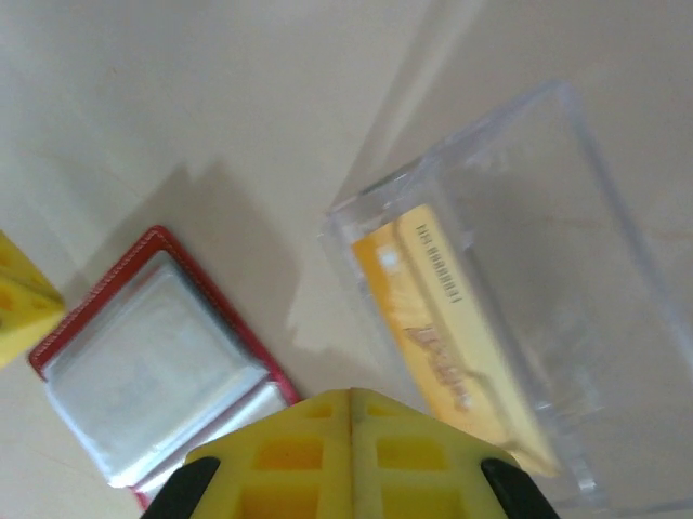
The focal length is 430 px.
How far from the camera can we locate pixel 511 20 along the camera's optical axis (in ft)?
0.489

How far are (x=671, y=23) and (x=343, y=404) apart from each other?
0.161m

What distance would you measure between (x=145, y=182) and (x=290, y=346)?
0.323ft

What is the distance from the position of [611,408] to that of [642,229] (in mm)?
65

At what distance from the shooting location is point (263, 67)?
0.172 metres

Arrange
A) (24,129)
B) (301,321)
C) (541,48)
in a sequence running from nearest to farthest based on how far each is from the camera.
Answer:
(541,48) → (301,321) → (24,129)

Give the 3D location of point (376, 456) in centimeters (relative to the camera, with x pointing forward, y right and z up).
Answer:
(6.4, 0.5, -3.0)

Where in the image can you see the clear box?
(563, 249)

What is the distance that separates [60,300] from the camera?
159mm

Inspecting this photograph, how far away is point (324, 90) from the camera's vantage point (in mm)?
167

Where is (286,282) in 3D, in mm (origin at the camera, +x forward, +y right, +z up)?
(179, -24, -10)

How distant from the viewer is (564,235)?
152 millimetres

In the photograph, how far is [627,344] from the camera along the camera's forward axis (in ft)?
0.493

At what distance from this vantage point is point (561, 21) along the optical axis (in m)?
0.146

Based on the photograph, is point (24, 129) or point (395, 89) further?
point (24, 129)

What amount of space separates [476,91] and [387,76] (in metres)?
0.034

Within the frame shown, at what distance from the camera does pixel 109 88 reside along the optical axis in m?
0.190

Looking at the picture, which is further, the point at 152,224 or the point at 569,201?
the point at 152,224
